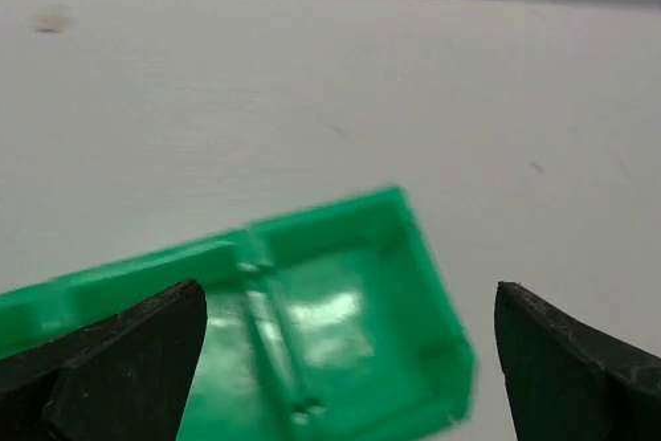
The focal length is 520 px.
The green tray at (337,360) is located 275 mm from the end effector's fingertips.
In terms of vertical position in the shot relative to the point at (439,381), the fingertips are further up.
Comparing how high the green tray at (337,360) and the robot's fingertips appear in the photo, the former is lower.
